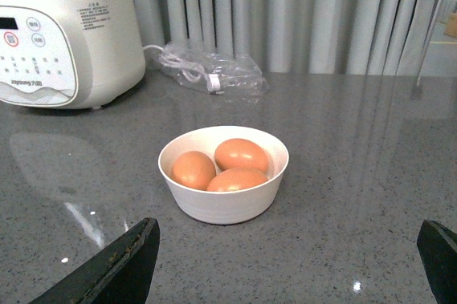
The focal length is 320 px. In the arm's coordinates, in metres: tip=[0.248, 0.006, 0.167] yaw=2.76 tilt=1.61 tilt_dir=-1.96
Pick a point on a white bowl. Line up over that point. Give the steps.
White bowl: at (239, 205)
Spot straight below the gripper: below the picture
Gap right in the picture ≈ -0.024 m
Gap up in the picture ≈ 0.136 m
Picture right, in the arm's axes = (cos(yaw), sin(yaw)) = (cos(2.76), sin(2.76)) = (-0.928, 0.372)
Picture up, in the arm's axes = (-sin(yaw), cos(yaw)) = (-0.372, -0.928)
Move = gap right × picture right + gap up × picture up = -0.024 × (-0.928, 0.372) + 0.136 × (-0.372, -0.928) = (-0.028, -0.135) m
Target = tip + move = (0.248, 0.006) + (-0.028, -0.135) = (0.220, -0.129) m
Length of the move = √((-0.028)² + (-0.135)²) = 0.138 m
Lined up already (within 0.02 m)? 0.138 ≥ 0.02, so no
